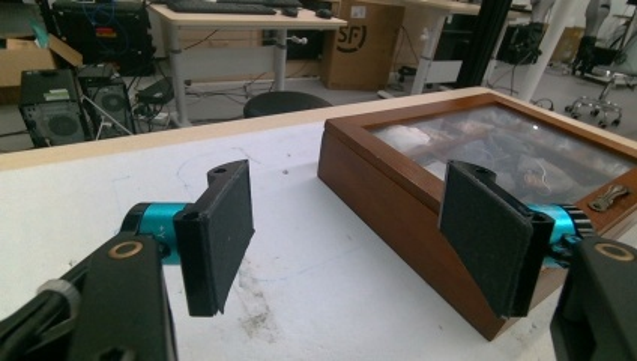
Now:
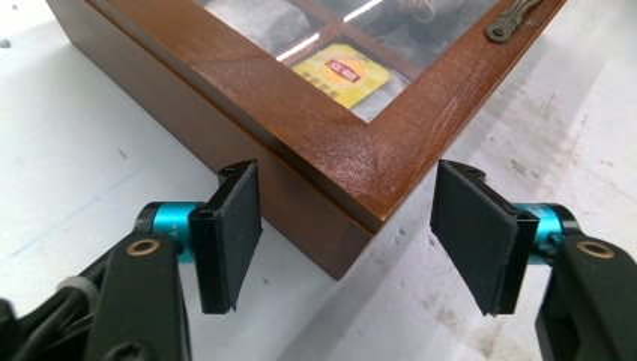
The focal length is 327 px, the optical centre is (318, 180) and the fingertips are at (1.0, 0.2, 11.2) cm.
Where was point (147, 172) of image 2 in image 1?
[364, 250]
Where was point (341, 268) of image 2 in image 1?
[491, 331]
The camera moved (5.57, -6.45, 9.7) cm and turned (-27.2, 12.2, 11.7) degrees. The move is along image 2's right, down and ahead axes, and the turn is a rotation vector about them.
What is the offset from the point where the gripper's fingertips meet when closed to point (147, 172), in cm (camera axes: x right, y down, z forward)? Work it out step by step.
In image 1: (364, 250)
Lens distortion: small
Without the rotation = (364, 250) rotated by (27.2, -12.2, -11.7) degrees = (290, 89)
Shift in x = 290 − 147 = 143 px
Pixels from centre = 290 − 318 = -28 px
Depth = (focal length × move right − pixels from centre × move ahead) ÷ shift = (327 × 5.57 − (-28) × 9.7) ÷ 143 = (1821.39 − (-271.6)) ÷ 143 = 2092.99 ÷ 143 = 14.6 cm
Right of the camera = (x − centre x) × depth ÷ focal length = (147 − 318) × 14.6 ÷ 327 = -7.6 cm
Down from the camera = (y − centre y) × depth ÷ focal length = (172 − 180) × 14.6 ÷ 327 = -0.4 cm
Offset = (right, down, depth) − fingertips = (-7.6, -0.4, 14.6) − (1.0, 0.2, 11.2) = (-8.6, -0.6, 3.4) cm
Between the fingers? no
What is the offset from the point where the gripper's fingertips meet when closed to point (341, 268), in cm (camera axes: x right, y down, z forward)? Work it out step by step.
In image 1: (491, 331)
Lens distortion: small
Without the rotation = (491, 331) rotated by (27.2, -12.2, -11.7) degrees = (409, 136)
Shift in y = 136 − 268 = -132 px
Pixels from centre = 136 − 180 = -44 px
Depth = (focal length × move down − pixels from centre × move ahead) ÷ shift = (327 × (-6.45) − (-44) × 9.7) ÷ (-132) = (-2109.15 − (-426.8)) ÷ (-132) = -1682.35 ÷ (-132) = 12.7 cm
Right of the camera = (x − centre x) × depth ÷ focal length = (341 − 318) × 12.7 ÷ 327 = 0.9 cm
Down from the camera = (y − centre y) × depth ÷ focal length = (268 − 180) × 12.7 ÷ 327 = 3.4 cm
Offset = (right, down, depth) − fingertips = (0.9, 3.4, 12.7) − (1.0, 0.2, 11.2) = (-0.1, 3.2, 1.5) cm
Between the fingers? no
